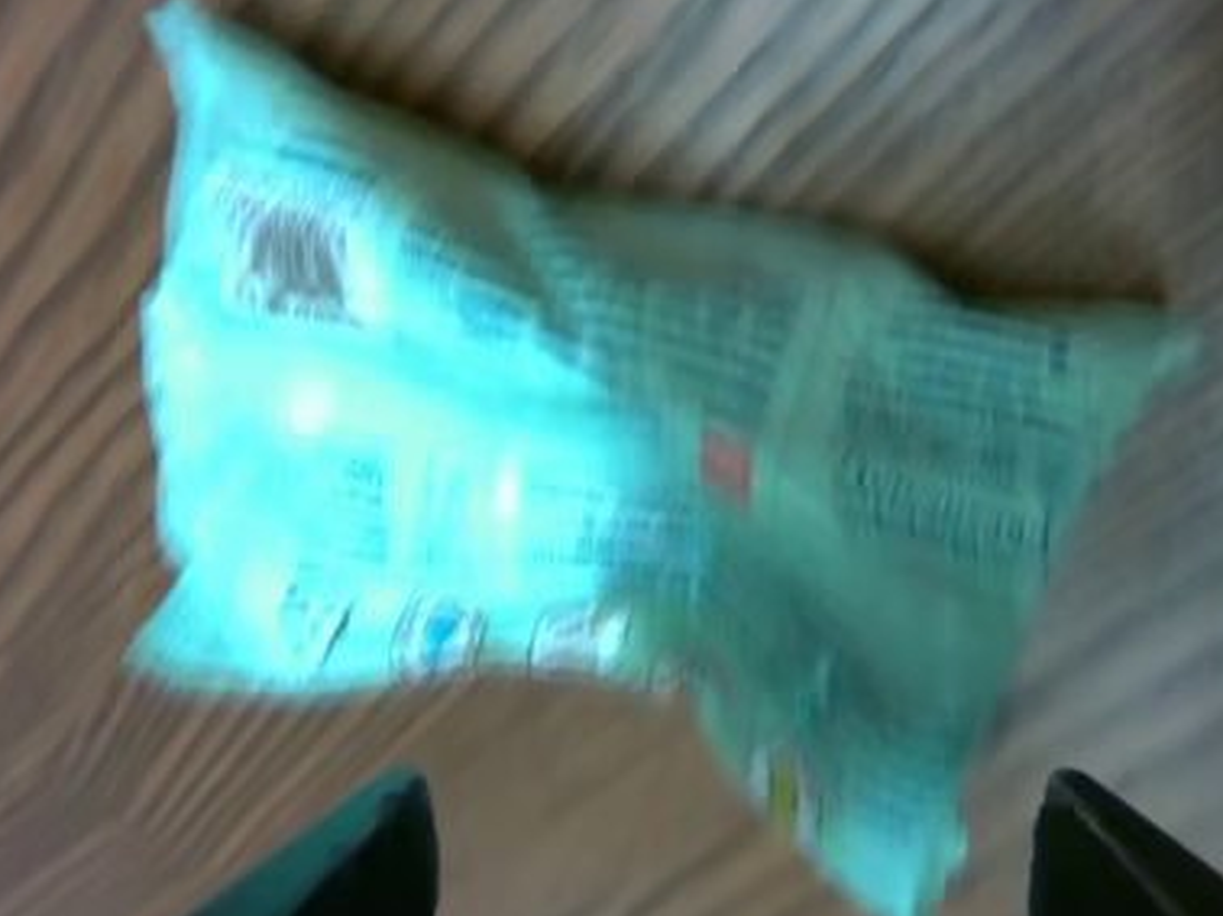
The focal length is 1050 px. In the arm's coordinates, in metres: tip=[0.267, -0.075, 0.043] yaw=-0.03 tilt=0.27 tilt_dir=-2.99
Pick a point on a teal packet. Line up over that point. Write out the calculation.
Teal packet: pixel (609, 480)
Where the gripper would land: (815, 581)
Offset right in the image ≈ -0.022 m
Offset up in the image ≈ 0.014 m
Image right, in the arm's axes = (cos(yaw), sin(yaw)) = (cos(-0.03), sin(-0.03)) = (1.000, -0.030)
Image up, in the arm's axes = (-sin(yaw), cos(yaw)) = (0.030, 1.000)
Move = offset right × image right + offset up × image up = -0.022 × (1.000, -0.030) + 0.014 × (0.030, 1.000) = (-0.022, 0.015) m
New position = tip + move = (0.267, -0.075) + (-0.022, 0.015) = (0.245, -0.060) m
Length of the move = √((-0.022)² + 0.015²) = 0.027 m
Already lined up (within 0.02 m)? 0.027 ≥ 0.02, so no
